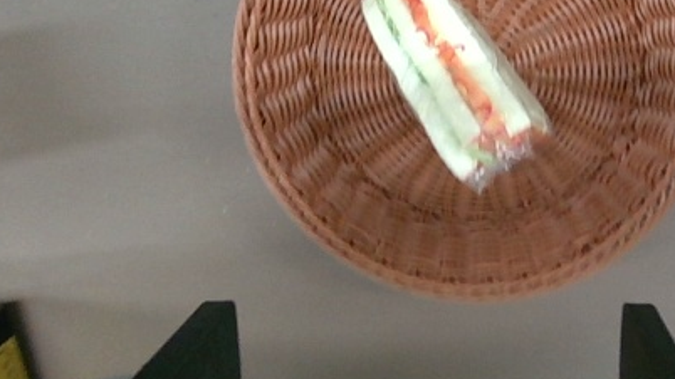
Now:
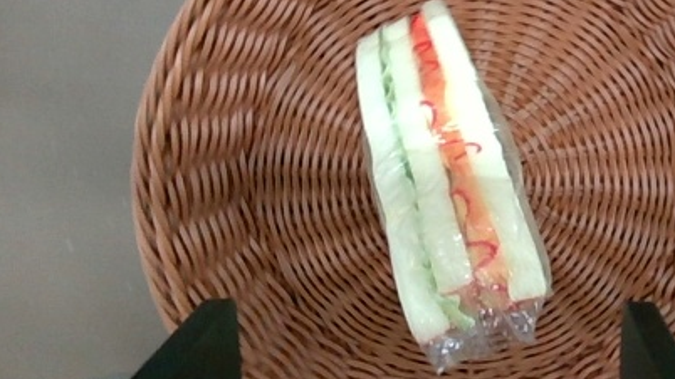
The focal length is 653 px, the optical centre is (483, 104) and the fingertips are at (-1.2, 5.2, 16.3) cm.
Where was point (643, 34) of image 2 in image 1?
out of view
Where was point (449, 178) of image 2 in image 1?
[449, 73]
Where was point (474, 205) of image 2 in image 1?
[469, 85]
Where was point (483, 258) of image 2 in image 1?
[485, 115]
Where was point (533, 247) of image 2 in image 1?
[514, 97]
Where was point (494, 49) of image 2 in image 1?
out of view
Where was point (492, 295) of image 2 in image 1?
[498, 136]
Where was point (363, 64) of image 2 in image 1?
[369, 16]
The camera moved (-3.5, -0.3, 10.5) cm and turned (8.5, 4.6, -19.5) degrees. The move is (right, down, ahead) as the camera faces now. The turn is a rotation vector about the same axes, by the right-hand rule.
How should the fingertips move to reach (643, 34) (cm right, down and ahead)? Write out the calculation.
Match in image 1: out of view, so can't triangulate
Depth by eye ~ 32.3 cm
Right of the camera = (x - centre x) * depth / focal length = (643 - 483) * 32.3 / 653 = 7.9 cm
Down from the camera = (y - centre y) * depth / focal length = (34 - 104) * 32.3 / 653 = -3.5 cm
Offset = (right, down, depth) - fingertips = (7.9, -3.5, 32.3) - (-1.2, 5.2, 16.3) = (9.1, -8.7, 16.0) cm
Between the fingers? no
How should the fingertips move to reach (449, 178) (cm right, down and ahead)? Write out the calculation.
Match in image 1: (449, 73)
Lens distortion: small
Corrected for the turn = (449, 73) rotated by (-8.5, -4.6, 19.5) degrees = (393, 150)
Parallax in x = 393 - 449 = -56 px
Pixels from centre = 393 - 483 = -90 px
Depth = (focal length * move right - pixels from centre * move ahead) / parallax = (653 * (-3.5) - (-90) * 10.5) / (-56) = (-2285.5 - (-945)) / (-56) = -1340.5 / (-56) = 23.9 cm
Right of the camera = (x - centre x) * depth / focal length = (449 - 483) * 23.9 / 653 = -1.2 cm
Down from the camera = (y - centre y) * depth / focal length = (178 - 104) * 23.9 / 653 = 2.7 cm
Offset = (right, down, depth) - fingertips = (-1.2, 2.7, 23.9) - (-1.2, 5.2, 16.3) = (0.0, -2.5, 7.6) cm
Between the fingers? no
